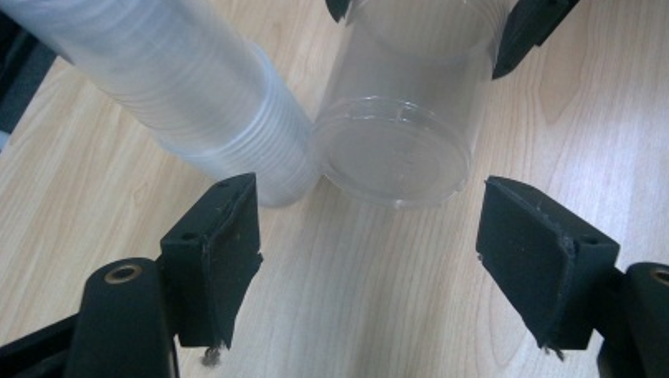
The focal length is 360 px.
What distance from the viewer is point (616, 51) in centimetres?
22.4

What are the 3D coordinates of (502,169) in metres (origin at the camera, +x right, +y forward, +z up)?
(0.104, 0.220, 0.012)

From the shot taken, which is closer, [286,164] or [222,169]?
[222,169]

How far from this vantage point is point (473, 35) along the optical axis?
0.122 meters

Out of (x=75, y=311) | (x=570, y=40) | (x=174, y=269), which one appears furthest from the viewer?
(x=75, y=311)

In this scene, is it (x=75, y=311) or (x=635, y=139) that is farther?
(x=75, y=311)

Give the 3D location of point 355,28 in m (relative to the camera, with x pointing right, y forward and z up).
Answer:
(0.008, 0.127, 0.057)

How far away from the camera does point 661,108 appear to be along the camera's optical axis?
20.7 cm

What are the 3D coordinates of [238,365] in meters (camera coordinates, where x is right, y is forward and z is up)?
(-0.061, 0.226, -0.112)

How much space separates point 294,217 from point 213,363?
0.106 m

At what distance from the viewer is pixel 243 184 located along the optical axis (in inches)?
3.79

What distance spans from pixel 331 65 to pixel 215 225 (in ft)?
0.762

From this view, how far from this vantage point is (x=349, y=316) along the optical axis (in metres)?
0.218

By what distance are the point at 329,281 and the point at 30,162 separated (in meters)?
0.320

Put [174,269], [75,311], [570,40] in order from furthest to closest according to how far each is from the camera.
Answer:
[75,311] → [570,40] → [174,269]

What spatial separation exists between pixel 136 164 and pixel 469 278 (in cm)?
27.5

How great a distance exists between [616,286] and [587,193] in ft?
0.539

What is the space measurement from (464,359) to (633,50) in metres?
0.216

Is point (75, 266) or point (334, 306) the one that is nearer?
point (334, 306)

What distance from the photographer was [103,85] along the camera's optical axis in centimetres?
13.6

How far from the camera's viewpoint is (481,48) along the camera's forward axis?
0.406 feet

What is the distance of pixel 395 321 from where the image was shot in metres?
0.210

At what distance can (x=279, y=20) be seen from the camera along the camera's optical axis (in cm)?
31.3
